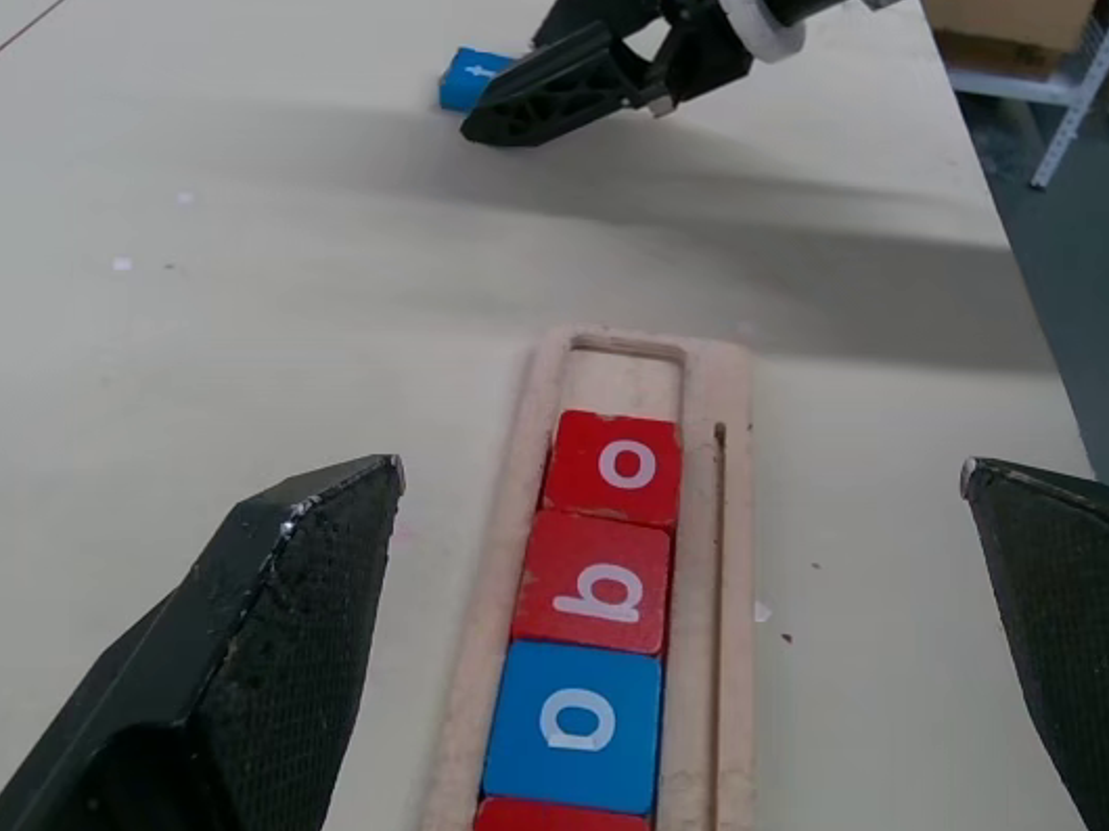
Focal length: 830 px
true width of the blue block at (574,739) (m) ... 0.029
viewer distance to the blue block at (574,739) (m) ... 0.143
